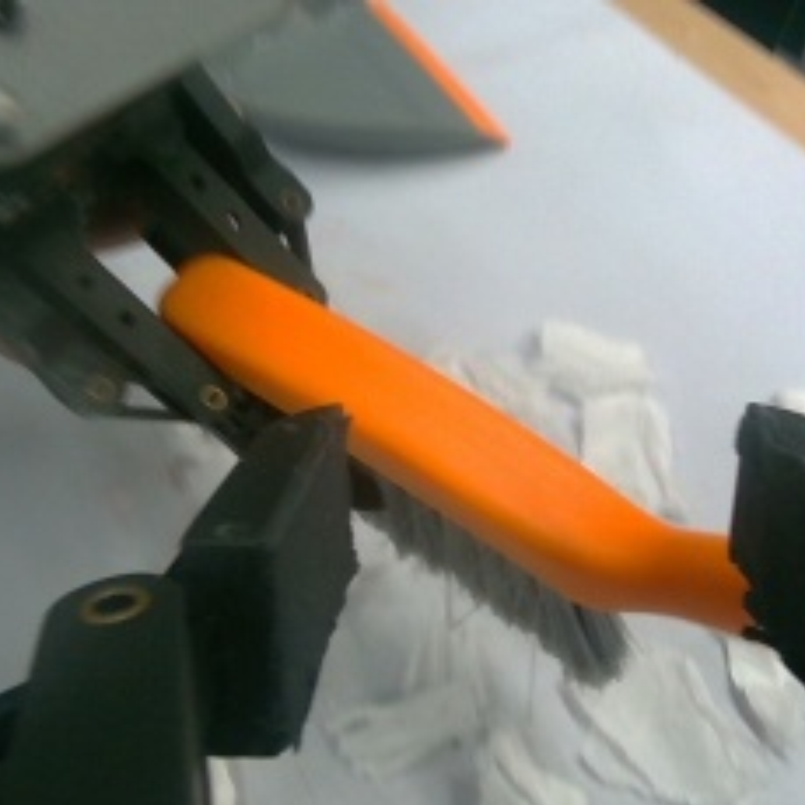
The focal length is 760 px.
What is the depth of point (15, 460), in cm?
28.1
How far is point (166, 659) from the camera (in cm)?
6.0
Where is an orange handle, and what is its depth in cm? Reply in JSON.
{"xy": [442, 446], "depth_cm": 13.4}
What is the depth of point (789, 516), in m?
0.087
